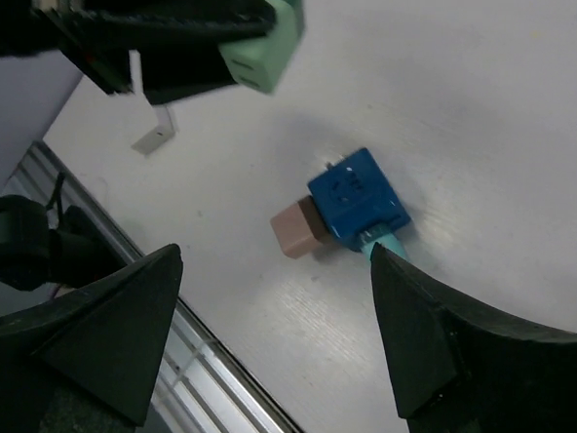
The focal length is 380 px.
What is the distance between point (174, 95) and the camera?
22.3 centimetres

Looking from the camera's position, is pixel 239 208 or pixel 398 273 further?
pixel 239 208

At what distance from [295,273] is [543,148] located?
0.238m

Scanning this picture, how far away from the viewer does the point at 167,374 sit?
410mm

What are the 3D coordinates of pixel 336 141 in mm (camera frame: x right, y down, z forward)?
(49, -77, 392)

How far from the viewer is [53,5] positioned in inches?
5.97

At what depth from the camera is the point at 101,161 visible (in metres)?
0.559

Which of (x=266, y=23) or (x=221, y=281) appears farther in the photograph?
(x=221, y=281)

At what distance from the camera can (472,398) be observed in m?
0.069

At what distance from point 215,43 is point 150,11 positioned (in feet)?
0.101

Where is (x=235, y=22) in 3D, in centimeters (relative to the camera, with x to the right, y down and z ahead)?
(-2.4, -8.6, 16.7)

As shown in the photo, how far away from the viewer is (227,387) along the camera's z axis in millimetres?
377

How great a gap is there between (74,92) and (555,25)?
68.2 centimetres

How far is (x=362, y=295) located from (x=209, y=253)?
0.179 meters

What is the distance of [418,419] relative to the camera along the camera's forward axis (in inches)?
3.79

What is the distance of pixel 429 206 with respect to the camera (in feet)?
1.098

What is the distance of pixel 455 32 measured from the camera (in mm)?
365

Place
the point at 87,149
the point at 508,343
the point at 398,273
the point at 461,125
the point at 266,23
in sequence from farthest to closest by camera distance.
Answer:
the point at 87,149 > the point at 461,125 > the point at 266,23 > the point at 398,273 > the point at 508,343

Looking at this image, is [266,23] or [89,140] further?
[89,140]

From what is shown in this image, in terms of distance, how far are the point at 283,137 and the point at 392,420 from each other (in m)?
0.290

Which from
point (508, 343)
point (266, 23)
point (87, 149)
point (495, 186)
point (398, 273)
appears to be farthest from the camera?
point (87, 149)

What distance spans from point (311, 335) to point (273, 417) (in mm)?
81

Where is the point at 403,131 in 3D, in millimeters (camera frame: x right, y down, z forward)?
(109, -82, 363)
